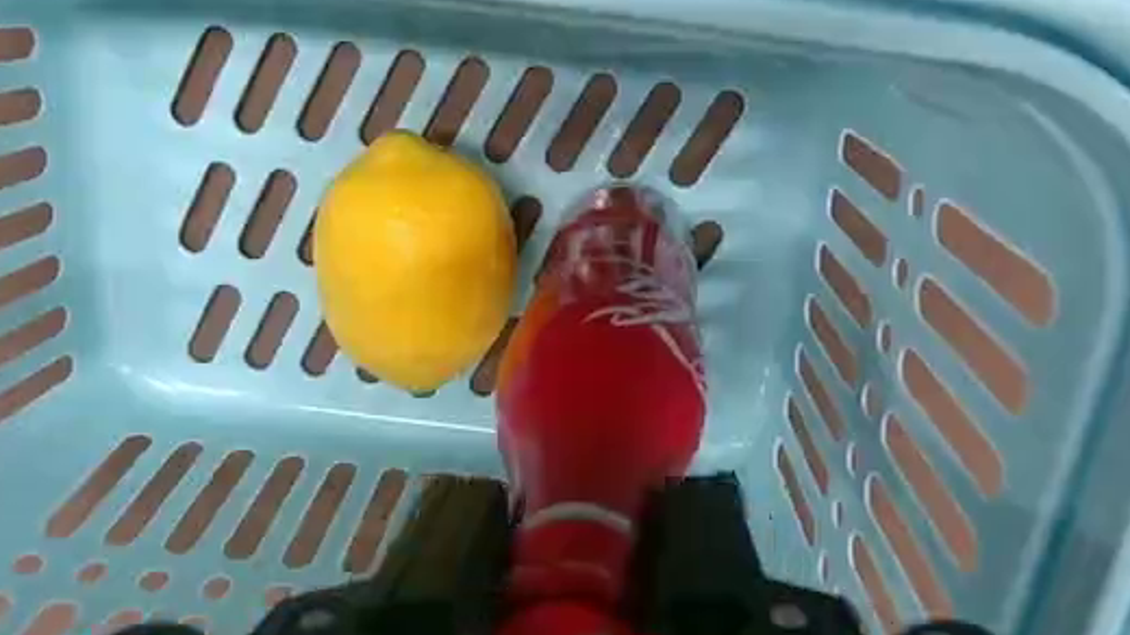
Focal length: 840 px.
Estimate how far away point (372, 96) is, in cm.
28.9
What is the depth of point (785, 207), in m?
0.298
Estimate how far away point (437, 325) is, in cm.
25.7
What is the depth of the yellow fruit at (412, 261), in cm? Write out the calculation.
Physical span ≈ 7.1 cm
Edges: (352, 358), (472, 166)
Apparent span = √((472 - 352)² + (358 - 166)²) = 226 px
Depth = focal length · physical span / apparent span = 840 · 7.1 / 226 = 26.4 cm
